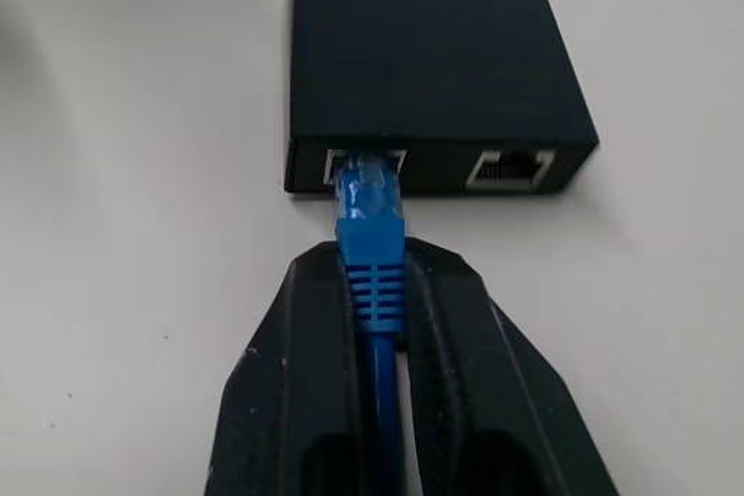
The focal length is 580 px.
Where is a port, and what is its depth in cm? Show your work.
Location: (517, 170)
Edge pixels: (475, 169), (547, 171)
Apparent size = √((547 − 475)² + (171 − 169)²) = 72 px
True size ≈ 1.4 cm
Distance from the camera = focal length × true size ÷ apparent size = 580 × 1.4 ÷ 72 = 11.3 cm
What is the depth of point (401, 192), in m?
0.11
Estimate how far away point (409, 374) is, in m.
0.08
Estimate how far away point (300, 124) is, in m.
0.10
